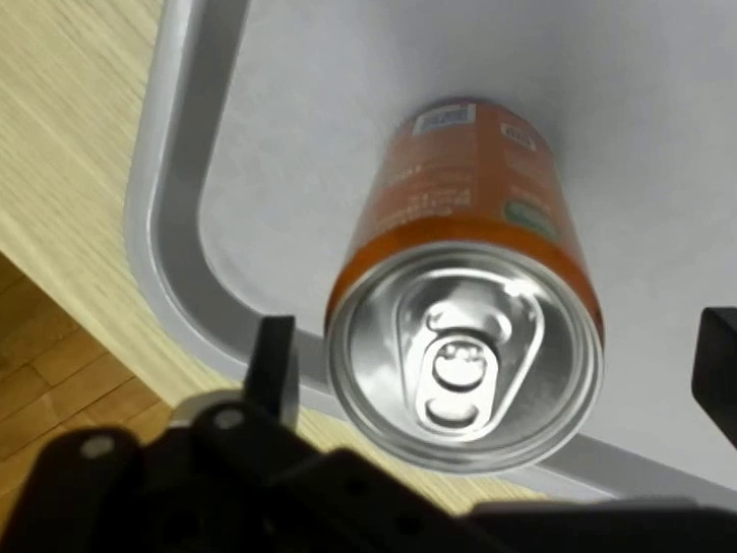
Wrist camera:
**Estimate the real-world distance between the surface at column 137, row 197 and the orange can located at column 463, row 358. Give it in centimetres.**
Straight line: 14.8 centimetres.

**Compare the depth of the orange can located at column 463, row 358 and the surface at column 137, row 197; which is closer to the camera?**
The orange can located at column 463, row 358 is nearer.

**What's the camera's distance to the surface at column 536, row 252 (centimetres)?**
I'd say 13.9 centimetres.

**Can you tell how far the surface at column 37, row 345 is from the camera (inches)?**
About 46.7 inches from the camera.

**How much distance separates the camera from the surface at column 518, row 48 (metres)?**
The depth is 0.218 metres.

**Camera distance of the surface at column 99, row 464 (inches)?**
4.1 inches, roughly.

